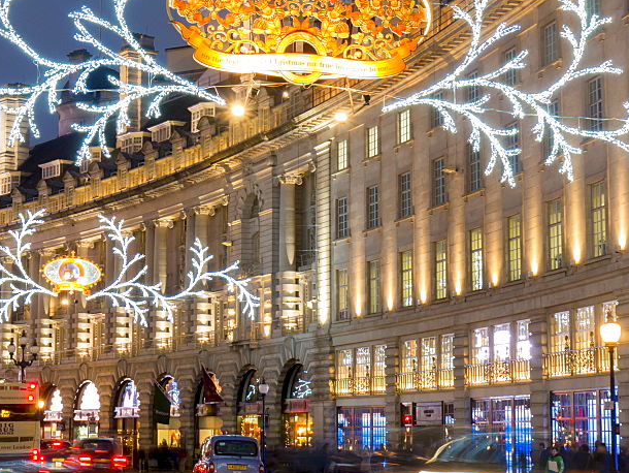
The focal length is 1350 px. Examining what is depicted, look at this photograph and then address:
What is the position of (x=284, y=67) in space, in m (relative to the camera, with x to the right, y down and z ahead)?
(-0.43, -2.39, 19.08)

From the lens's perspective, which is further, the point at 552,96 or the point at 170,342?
the point at 170,342

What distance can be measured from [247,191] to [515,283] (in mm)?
25189

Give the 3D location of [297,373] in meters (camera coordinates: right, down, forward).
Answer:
(-0.79, 6.36, 62.75)

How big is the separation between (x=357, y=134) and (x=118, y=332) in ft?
82.9

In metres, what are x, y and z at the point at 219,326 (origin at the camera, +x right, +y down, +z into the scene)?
(-4.97, 4.70, 70.17)

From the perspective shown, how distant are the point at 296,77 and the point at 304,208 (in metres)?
44.2

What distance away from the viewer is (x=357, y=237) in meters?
56.6

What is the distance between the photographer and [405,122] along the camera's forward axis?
52968 mm

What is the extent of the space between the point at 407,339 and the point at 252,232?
55.4ft

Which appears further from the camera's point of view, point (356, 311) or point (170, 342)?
point (170, 342)

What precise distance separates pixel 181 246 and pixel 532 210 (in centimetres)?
3502

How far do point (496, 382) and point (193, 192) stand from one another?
103 feet

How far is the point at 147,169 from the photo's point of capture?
3086 inches

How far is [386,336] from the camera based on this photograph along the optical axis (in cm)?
5343

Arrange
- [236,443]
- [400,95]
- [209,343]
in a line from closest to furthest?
[236,443] → [400,95] → [209,343]

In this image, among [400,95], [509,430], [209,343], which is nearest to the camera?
[509,430]

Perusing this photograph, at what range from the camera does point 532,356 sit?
143 feet

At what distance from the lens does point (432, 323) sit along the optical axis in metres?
50.2

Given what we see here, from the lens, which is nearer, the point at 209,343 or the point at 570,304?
the point at 570,304

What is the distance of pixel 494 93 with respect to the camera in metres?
46.2

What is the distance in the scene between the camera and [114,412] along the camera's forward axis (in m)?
79.4

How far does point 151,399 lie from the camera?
248ft
